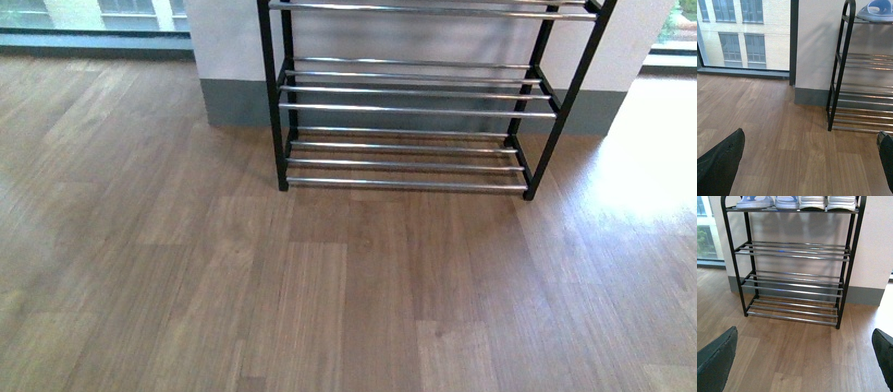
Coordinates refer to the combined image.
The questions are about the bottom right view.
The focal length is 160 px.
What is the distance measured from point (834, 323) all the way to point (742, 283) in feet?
1.703

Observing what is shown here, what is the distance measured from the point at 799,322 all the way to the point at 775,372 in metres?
0.298

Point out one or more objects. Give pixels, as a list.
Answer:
- black-framed chrome-rod shoe rack [794, 257]

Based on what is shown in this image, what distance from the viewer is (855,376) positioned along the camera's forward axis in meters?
0.604

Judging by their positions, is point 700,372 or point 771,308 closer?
point 700,372

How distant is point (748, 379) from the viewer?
23.58 inches

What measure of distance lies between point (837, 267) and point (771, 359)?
0.553m

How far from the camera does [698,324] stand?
2.766ft

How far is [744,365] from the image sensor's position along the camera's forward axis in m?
0.646

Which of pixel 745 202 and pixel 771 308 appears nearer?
pixel 745 202

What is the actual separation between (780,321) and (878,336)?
31.04 inches

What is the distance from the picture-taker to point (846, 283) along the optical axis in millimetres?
654

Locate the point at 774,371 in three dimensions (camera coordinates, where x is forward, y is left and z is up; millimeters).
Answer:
(626, 79, -302)

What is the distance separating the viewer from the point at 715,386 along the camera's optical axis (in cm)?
7.5

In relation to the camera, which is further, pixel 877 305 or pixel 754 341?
pixel 877 305

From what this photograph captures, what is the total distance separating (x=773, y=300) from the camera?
0.994 m

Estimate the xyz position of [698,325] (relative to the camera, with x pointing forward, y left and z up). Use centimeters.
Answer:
(83.5, 50.6, -16.6)

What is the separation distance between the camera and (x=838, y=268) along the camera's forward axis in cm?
85.5
